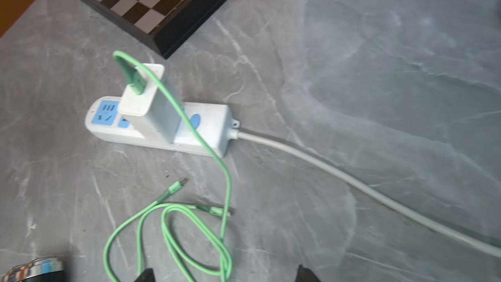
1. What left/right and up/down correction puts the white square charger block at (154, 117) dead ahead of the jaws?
Left 6.8 centimeters / up 3.4 centimeters
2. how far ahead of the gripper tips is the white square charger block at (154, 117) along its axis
12.6 centimeters
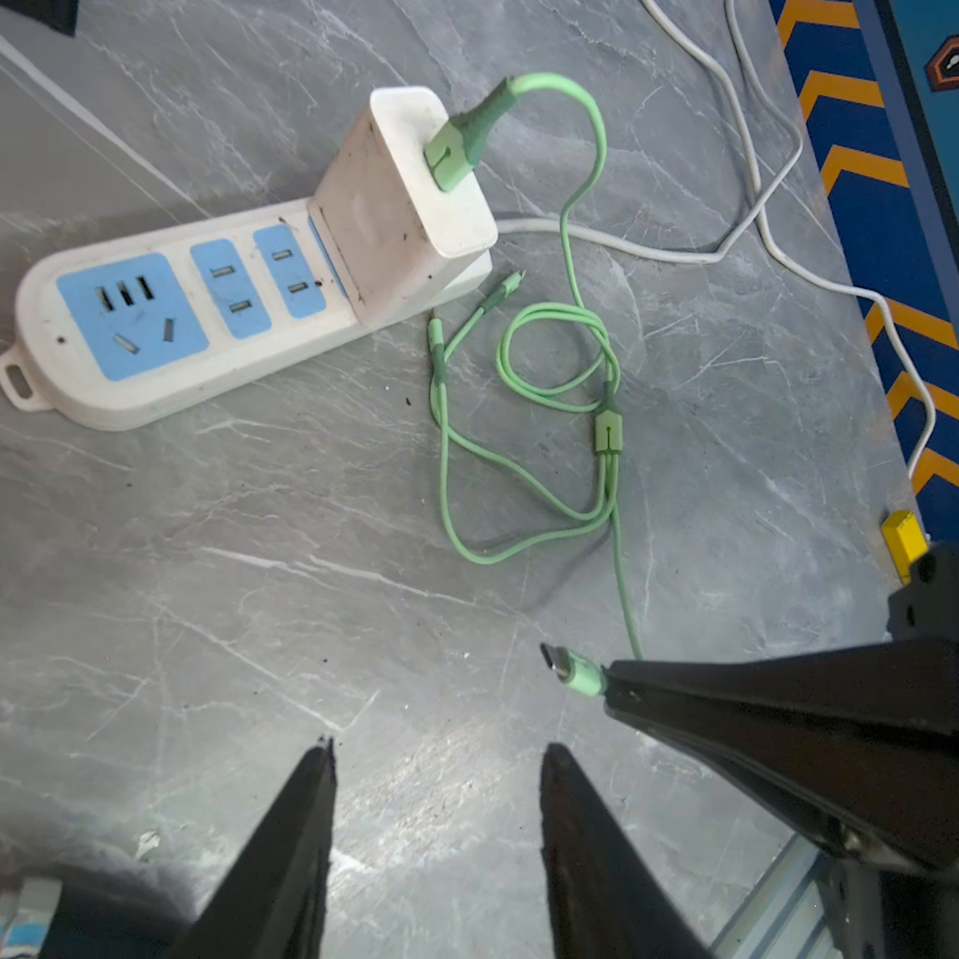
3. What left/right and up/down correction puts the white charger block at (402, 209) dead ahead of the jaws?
Left 1.2 centimeters / up 8.0 centimeters
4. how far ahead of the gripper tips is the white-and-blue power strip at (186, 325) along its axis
12.1 centimeters
